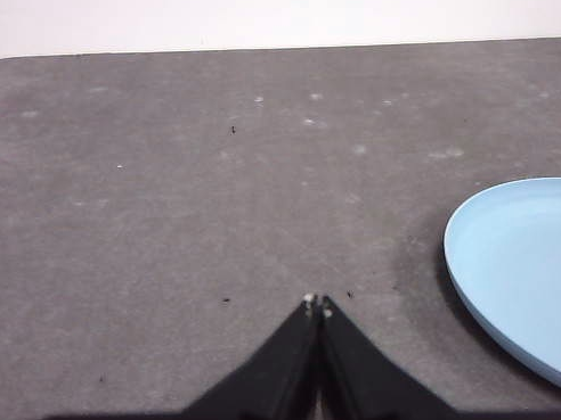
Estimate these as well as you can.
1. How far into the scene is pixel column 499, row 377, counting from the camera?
0.250 m
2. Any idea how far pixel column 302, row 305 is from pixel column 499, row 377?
0.174 m
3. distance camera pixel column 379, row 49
0.738 m
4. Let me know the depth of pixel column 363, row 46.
0.750 m
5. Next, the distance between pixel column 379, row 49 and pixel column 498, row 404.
0.597 m
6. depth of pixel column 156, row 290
0.315 m
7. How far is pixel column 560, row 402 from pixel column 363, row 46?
0.612 m
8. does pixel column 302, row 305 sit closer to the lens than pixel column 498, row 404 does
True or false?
True
